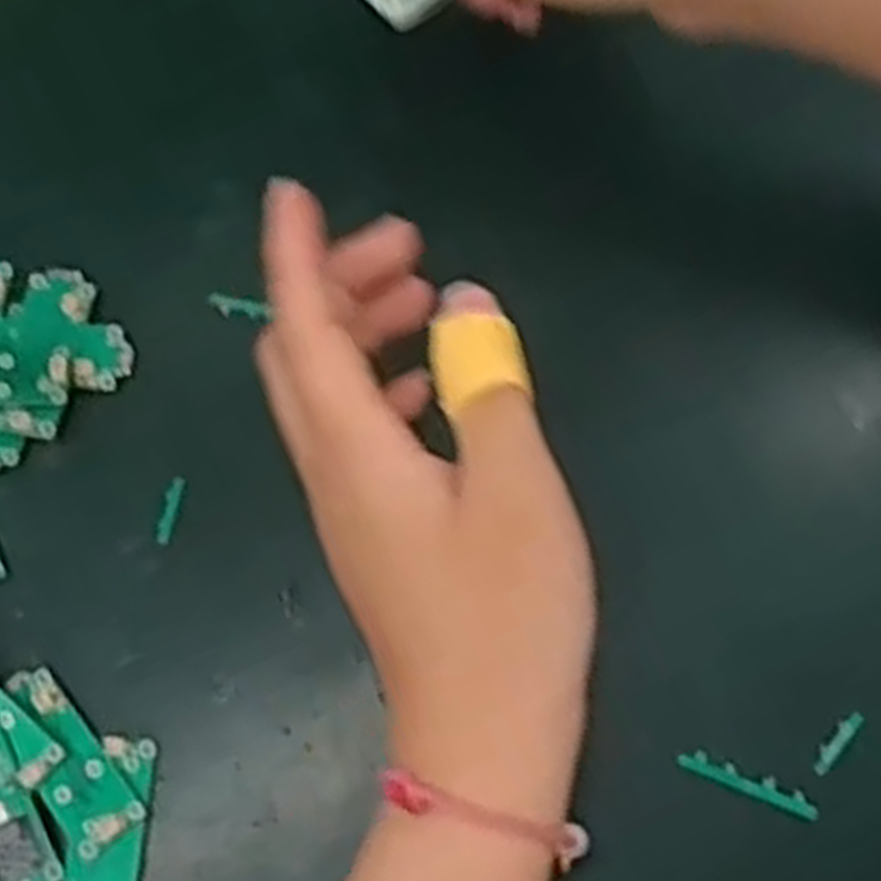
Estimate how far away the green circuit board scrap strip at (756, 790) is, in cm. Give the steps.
Edge pixels: (678, 755), (818, 812)
Physical size ≈ 4.0 cm
Size in the image = √((818 − 678)² + (812 − 755)²) = 151 px
Focal length ≈ 1310 px
Depth = focal length × physical size / size in the image = 1310 × 4.0 / 151 = 34.7 cm
